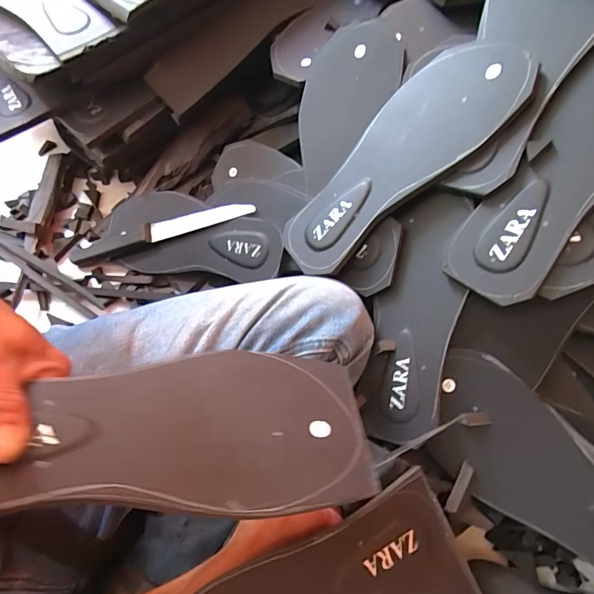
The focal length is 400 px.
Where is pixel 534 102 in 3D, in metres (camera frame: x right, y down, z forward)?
(0.187, -0.152, 0.313)

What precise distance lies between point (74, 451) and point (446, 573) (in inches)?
10.83

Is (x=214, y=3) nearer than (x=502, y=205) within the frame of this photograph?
No

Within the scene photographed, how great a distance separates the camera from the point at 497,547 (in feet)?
1.248

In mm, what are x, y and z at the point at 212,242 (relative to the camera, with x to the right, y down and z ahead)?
(-98, -63, 463)

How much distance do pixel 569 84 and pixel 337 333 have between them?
26.4 cm

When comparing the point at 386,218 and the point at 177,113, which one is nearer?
the point at 386,218

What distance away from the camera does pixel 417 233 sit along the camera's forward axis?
37.2 centimetres

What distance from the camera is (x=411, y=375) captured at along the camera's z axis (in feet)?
1.160

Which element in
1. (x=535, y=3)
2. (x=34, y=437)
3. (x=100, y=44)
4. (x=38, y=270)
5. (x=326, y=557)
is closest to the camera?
(x=34, y=437)

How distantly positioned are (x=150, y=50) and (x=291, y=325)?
0.375m

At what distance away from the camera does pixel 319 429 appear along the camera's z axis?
256 millimetres

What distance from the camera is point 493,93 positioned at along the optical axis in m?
0.325

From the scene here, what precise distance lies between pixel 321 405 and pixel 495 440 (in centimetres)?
17.5

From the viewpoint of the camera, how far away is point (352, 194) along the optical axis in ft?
1.259

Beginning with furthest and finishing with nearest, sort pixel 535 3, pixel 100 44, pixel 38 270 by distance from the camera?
pixel 38 270 > pixel 100 44 > pixel 535 3

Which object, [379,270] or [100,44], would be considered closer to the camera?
[379,270]

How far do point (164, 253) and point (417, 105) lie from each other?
0.323 meters

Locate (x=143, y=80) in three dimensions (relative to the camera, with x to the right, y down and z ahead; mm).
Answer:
(-183, -258, 477)

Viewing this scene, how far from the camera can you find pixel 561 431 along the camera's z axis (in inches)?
12.70

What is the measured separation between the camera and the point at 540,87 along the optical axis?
311mm

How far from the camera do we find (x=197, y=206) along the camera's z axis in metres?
0.476

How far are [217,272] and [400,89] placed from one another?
0.265m
